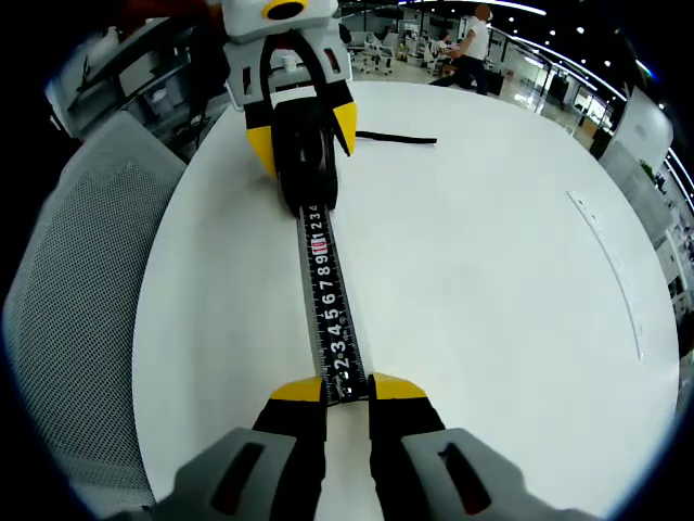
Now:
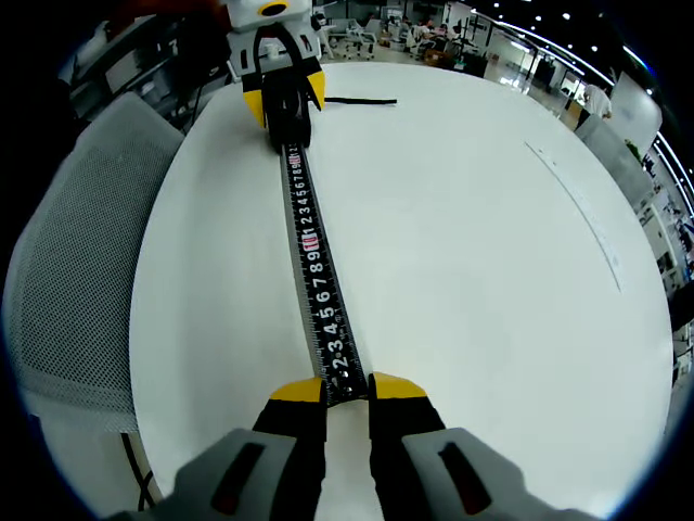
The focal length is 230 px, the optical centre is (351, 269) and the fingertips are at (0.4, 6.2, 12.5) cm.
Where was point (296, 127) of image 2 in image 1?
[319, 185]
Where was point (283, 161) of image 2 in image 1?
[301, 223]
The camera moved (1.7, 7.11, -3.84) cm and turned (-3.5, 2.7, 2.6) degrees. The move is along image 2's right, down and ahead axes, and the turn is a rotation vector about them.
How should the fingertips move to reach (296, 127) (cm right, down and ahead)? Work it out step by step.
Match in image 1: (319, 185)
Lens distortion: too large to triangulate
Estimated depth ≈ 19.6 cm
Right of the camera ≈ -5.5 cm
Down from the camera ≈ -14.3 cm
From the fingertips = (right, down, depth) − fingertips = (-5.5, -14.3, 19.6) − (0.4, 6.2, 12.5) = (-5.9, -20.5, 7.1) cm
Is that point where the fingertips would close? no
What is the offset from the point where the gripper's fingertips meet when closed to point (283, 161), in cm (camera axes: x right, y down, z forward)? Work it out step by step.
Match in image 1: (301, 223)
Lens distortion: too large to triangulate
Estimated depth ≈ 20.1 cm
Right of the camera ≈ -6.6 cm
Down from the camera ≈ -10.6 cm
From the fingertips = (right, down, depth) − fingertips = (-6.6, -10.6, 20.1) − (0.4, 6.2, 12.5) = (-7.0, -16.8, 7.6) cm
Is that point where the fingertips would close? no
